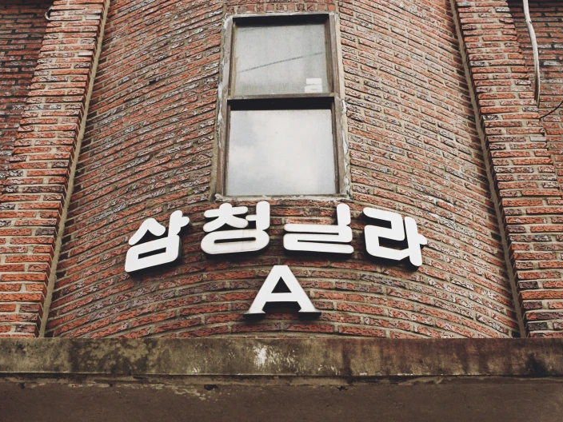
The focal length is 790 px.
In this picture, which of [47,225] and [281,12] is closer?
[47,225]

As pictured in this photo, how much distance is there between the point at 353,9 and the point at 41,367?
179 inches

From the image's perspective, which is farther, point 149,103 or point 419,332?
point 149,103

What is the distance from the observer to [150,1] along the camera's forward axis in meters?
7.96

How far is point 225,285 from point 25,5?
521 cm

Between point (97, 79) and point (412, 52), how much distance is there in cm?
298

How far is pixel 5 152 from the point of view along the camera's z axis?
25.1ft

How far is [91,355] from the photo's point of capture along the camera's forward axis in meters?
4.50

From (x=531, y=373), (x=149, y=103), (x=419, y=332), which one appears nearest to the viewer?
(x=531, y=373)

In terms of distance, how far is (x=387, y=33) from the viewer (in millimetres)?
7439

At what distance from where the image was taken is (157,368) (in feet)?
14.5

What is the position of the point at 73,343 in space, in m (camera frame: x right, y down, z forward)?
(-1.19, 0.76, 4.54)

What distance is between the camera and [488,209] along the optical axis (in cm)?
653

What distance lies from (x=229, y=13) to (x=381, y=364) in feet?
13.5

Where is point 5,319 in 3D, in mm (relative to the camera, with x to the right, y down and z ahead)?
(-2002, 785, 5735)

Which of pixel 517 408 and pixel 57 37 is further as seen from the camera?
pixel 57 37

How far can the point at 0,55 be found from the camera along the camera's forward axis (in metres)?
8.56

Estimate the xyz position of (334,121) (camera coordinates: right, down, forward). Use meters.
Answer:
(0.44, -0.74, 6.56)

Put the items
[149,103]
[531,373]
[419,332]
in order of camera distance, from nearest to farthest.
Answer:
[531,373] < [419,332] < [149,103]

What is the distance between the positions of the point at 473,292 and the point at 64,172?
11.2ft

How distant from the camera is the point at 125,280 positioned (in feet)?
19.1

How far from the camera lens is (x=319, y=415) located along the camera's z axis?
483 centimetres

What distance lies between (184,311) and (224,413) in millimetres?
914
